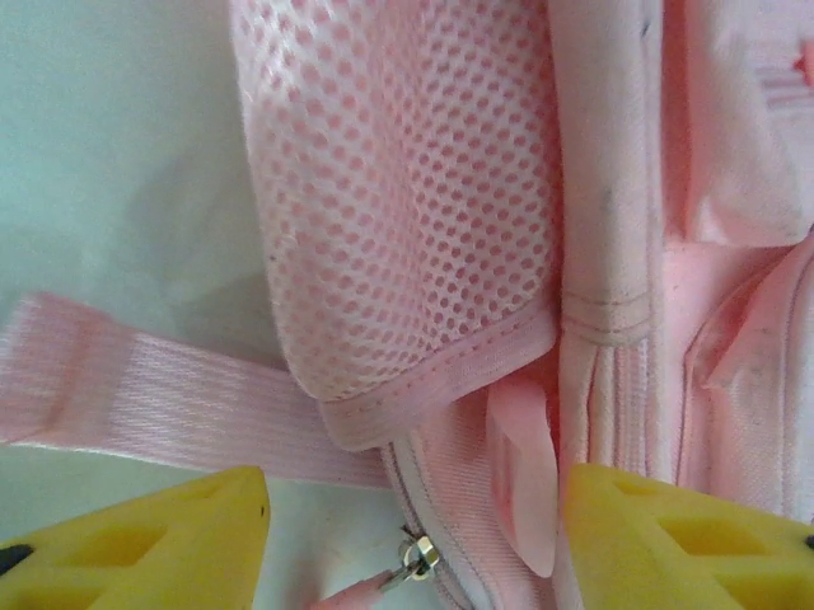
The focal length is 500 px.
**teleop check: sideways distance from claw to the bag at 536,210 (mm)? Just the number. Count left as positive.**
-21

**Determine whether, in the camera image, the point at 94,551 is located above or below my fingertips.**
below

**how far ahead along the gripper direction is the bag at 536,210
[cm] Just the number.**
1.8

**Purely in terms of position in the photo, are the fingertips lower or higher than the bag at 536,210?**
lower

